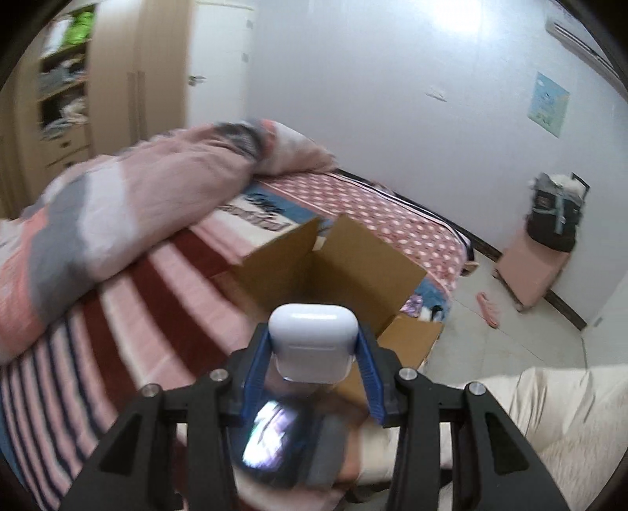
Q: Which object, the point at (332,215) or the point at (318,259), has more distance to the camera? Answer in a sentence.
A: Looking at the point at (332,215) and the point at (318,259), the one further back is the point at (332,215).
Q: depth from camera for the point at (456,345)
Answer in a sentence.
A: The image puts the point at (456,345) at a depth of 1002 mm.
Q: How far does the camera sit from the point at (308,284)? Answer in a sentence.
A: Seen from the camera, the point at (308,284) lies at a depth of 421 mm.
